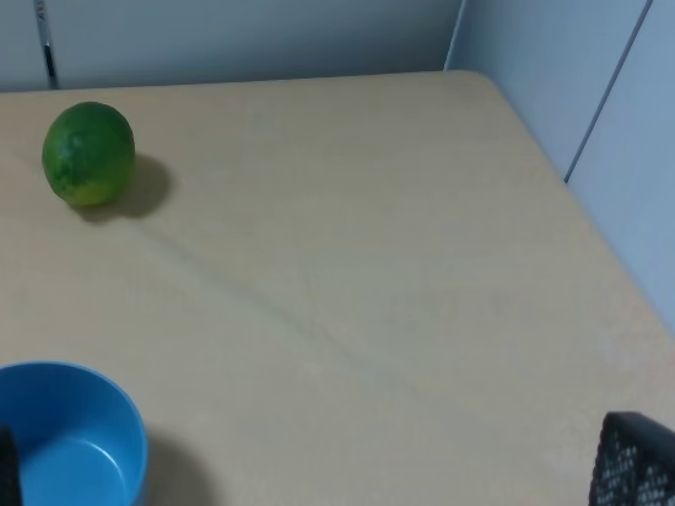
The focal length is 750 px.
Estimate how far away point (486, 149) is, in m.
0.65
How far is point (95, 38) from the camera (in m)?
0.66
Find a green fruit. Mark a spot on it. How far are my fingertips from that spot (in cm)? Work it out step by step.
Where the fingertips would meet: pixel (300, 468), depth ≈ 12.0 cm
Green fruit: pixel (88, 154), depth ≈ 51.2 cm
Ahead = object depth - fingertip depth = 51.2 - 12.0 = 39.2 cm
Right of the fingertips ≈ -13.6 cm
Down from the fingertips ≈ -11.7 cm
Straight-line distance = sqrt(ahead^2 + right^2 + down^2) = sqrt(39.2^2 + (-13.6)^2 + (-11.7)^2) = 43.1 cm
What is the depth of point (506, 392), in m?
0.47
